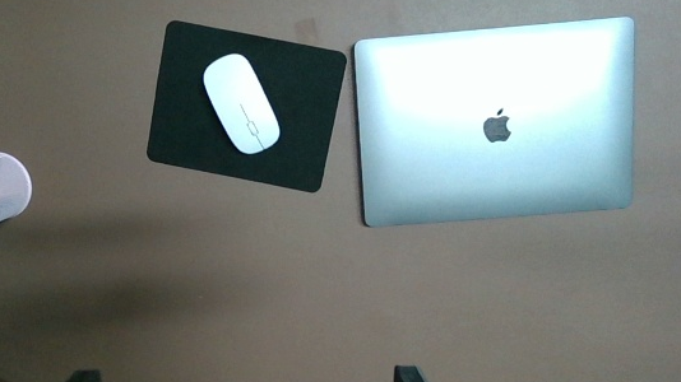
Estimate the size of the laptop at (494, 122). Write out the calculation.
Real span ≈ 30.1 cm
Edge pixels: (359, 132), (631, 112)
Apparent span = √((631 − 359)² + (132 − 112)²) = 273 px
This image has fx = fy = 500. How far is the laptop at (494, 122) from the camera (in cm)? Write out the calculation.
Depth = focal length × real span / apparent span = 500 × 30.1 / 273 = 55.1 cm
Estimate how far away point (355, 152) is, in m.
0.56
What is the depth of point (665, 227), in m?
0.56
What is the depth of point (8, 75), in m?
0.56
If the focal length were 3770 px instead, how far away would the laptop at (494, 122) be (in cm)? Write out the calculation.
Depth = focal length × real span / apparent span = 3770 × 30.1 / 273 = 415.7 cm
